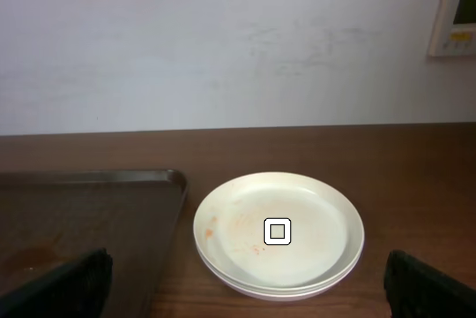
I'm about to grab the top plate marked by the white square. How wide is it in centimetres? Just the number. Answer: 18.2
